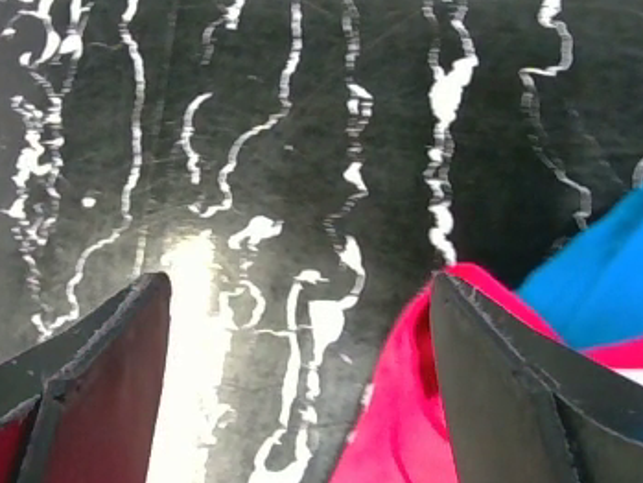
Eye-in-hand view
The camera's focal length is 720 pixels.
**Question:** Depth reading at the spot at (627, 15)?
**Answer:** 28.4 cm

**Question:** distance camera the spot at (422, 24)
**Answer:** 29.9 cm

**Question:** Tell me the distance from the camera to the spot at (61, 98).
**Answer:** 33.0 cm

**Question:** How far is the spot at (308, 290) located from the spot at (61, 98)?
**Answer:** 14.6 cm

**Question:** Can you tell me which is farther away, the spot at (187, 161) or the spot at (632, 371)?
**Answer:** the spot at (187, 161)

